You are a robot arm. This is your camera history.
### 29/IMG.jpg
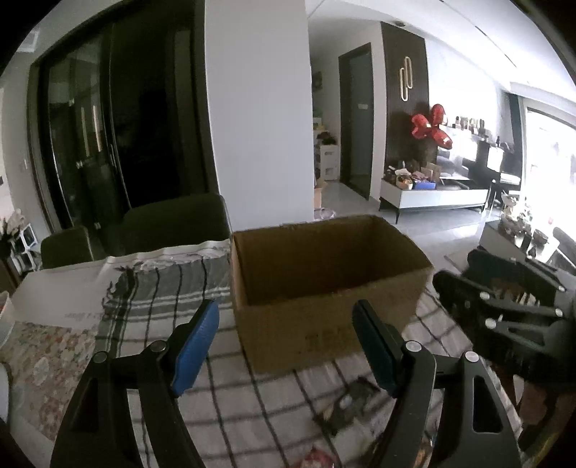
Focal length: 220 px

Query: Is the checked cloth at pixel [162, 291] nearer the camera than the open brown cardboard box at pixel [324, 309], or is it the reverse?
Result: the open brown cardboard box
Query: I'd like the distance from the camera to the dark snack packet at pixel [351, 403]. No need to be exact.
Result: approximately 22 centimetres
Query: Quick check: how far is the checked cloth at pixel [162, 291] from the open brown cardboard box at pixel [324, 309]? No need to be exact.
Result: approximately 38 centimetres
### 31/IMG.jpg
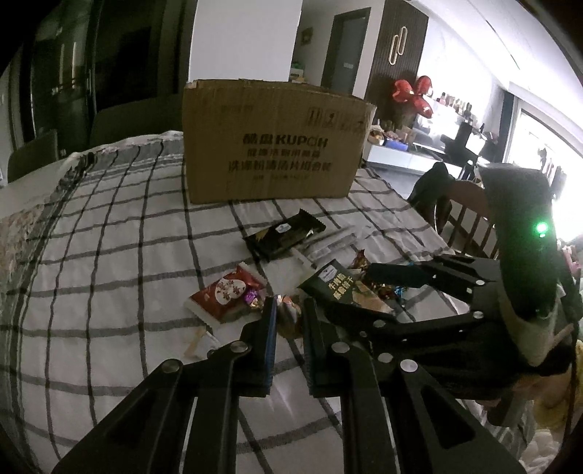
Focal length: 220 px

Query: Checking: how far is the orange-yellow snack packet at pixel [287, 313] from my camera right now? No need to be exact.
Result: approximately 12 centimetres
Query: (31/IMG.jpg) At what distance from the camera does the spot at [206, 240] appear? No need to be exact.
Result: approximately 23 centimetres
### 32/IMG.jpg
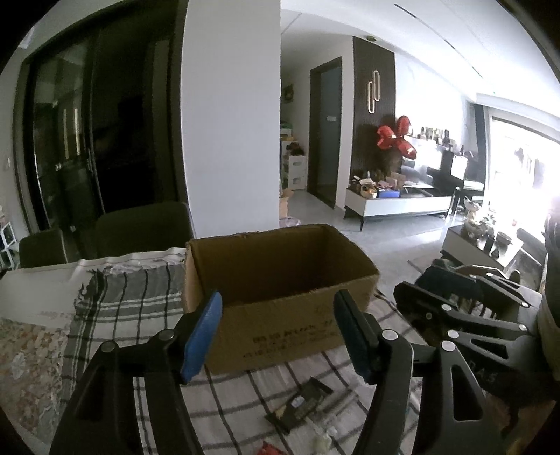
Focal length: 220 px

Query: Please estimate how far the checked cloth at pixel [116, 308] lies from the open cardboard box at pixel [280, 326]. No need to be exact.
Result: approximately 38 centimetres
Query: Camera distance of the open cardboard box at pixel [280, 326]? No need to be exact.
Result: approximately 23 centimetres
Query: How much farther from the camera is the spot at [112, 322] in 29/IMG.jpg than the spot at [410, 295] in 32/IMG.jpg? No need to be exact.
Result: 21 centimetres
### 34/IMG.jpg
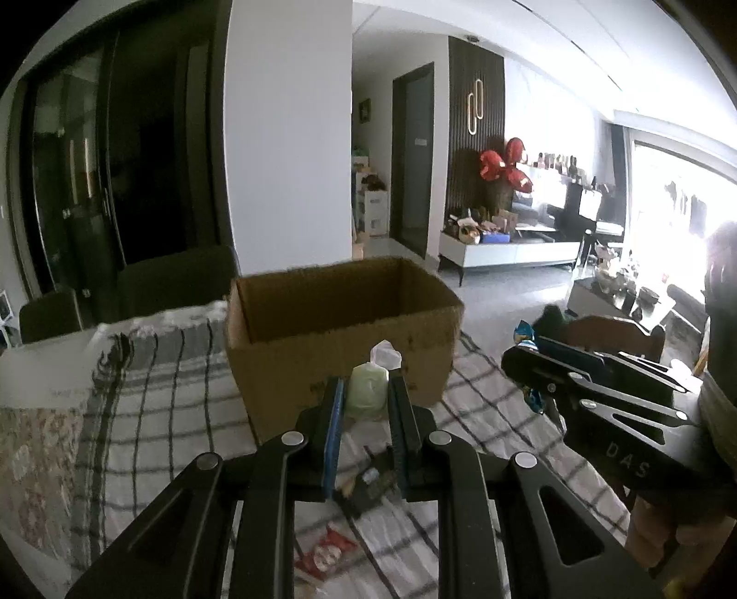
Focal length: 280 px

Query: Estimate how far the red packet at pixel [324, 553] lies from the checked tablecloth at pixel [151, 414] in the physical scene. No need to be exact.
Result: approximately 31 centimetres
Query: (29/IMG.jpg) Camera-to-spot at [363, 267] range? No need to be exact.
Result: approximately 39 centimetres
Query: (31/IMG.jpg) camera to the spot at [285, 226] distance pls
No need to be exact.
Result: approximately 25 centimetres
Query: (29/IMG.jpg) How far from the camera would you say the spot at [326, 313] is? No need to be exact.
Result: approximately 21 centimetres
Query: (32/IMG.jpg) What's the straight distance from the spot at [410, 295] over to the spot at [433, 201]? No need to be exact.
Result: approximately 319 centimetres
